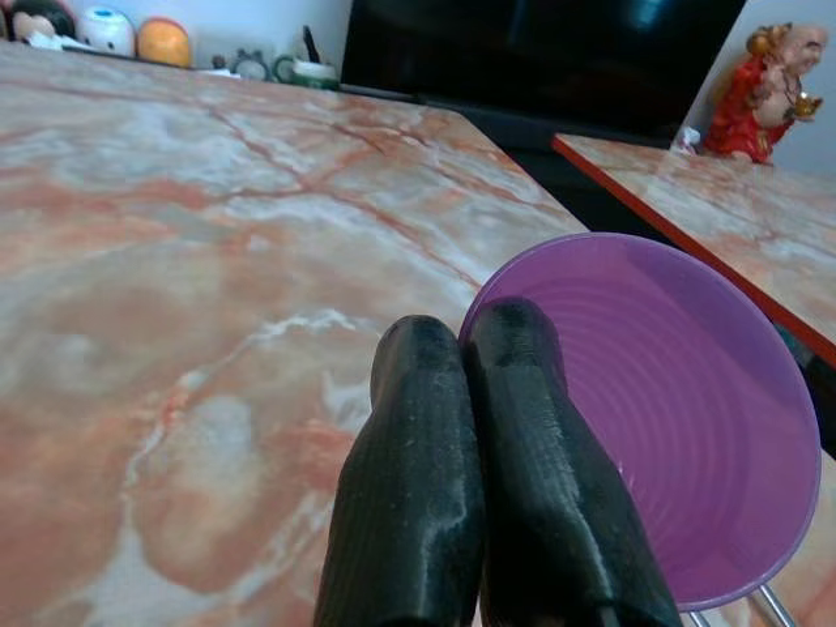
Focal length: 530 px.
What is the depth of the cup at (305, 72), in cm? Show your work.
True size ≈ 14.6 cm
Edge pixels: (273, 66), (337, 79)
Apparent size = √((337 - 273)² + (79 - 66)²) = 65 px
Depth = focal length × true size / apparent size = 530 × 14.6 / 65 = 119.0 cm
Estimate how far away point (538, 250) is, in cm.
12.0
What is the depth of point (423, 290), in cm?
39.4
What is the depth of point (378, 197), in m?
0.504
